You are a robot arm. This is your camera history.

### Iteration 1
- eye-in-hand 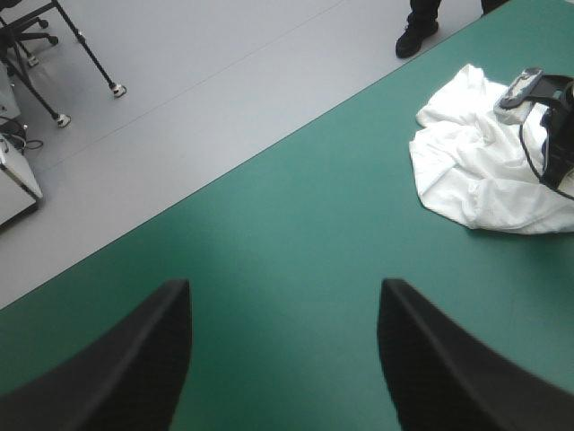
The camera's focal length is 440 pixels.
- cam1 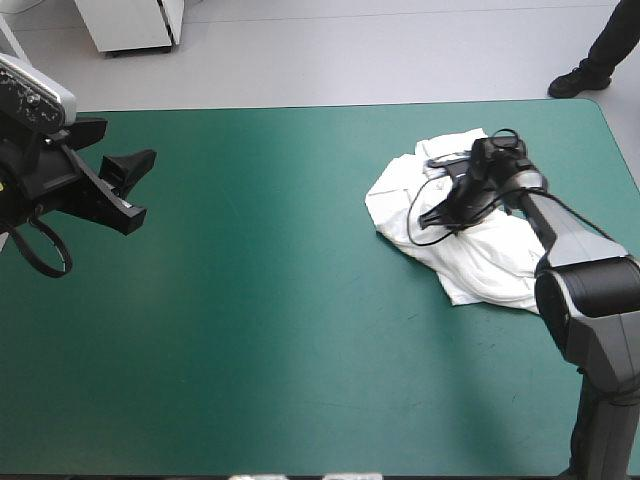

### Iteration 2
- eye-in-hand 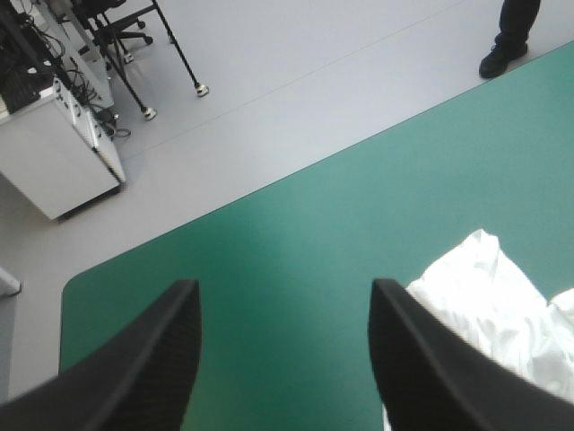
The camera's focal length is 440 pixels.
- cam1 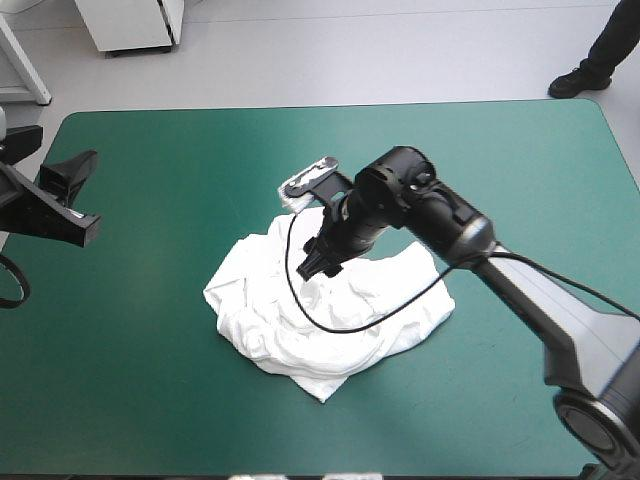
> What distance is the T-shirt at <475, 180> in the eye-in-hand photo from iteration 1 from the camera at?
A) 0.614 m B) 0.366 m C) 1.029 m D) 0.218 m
A
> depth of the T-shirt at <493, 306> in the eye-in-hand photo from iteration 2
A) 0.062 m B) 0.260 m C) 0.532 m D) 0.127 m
C
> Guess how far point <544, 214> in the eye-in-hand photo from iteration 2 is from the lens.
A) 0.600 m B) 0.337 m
A
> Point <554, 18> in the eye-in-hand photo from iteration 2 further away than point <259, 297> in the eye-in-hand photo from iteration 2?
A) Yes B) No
A
